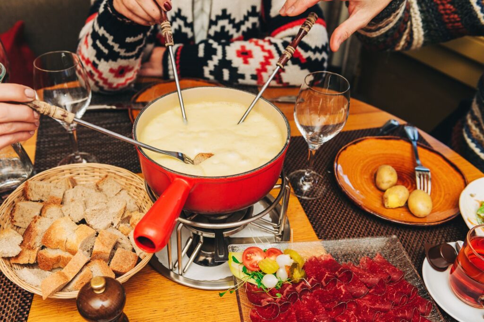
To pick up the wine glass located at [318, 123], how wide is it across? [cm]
7.5 cm

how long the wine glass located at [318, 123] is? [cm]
20.0 cm

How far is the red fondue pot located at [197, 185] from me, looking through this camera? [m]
0.624 m

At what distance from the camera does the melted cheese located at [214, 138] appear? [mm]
751 mm

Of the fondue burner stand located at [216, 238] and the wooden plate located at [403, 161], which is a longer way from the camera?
the wooden plate

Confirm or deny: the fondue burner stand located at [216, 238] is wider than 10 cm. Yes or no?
yes

